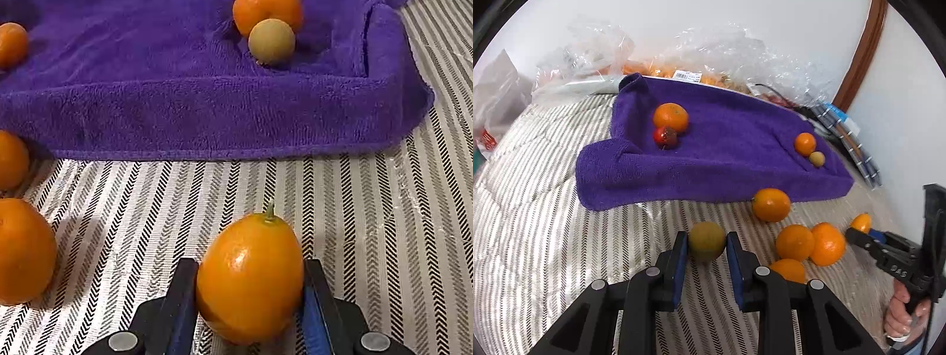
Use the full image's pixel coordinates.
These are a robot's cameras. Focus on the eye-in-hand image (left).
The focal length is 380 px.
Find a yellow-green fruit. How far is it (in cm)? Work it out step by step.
Location: (271, 41)
Edge pixels: (247, 42), (295, 42)
Size in the image = 295 - 247 = 48 px
True size ≈ 2.4 cm
Depth = focal length · true size / size in the image = 380 · 2.4 / 48 = 19.0 cm
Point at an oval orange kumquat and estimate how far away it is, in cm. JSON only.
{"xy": [249, 286], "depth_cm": 9.7}
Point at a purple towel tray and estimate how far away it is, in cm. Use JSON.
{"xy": [156, 113], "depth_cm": 15.5}
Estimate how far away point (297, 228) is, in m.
0.141
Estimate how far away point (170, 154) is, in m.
0.168
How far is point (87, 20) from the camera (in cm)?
28.9
